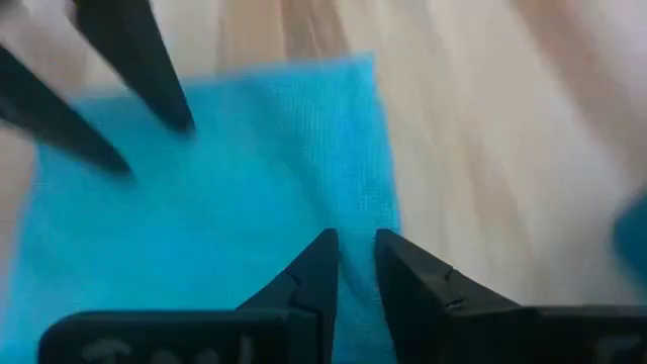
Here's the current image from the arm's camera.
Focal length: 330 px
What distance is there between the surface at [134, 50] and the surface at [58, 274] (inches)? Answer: approximately 4.0 in
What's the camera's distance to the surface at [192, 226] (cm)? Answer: approximately 14.6 cm
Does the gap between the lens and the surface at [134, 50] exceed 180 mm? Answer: no
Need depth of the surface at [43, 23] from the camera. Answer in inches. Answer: approximately 10.0 in
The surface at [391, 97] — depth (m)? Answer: approximately 0.171 m
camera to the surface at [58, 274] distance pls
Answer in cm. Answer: approximately 14.1 cm
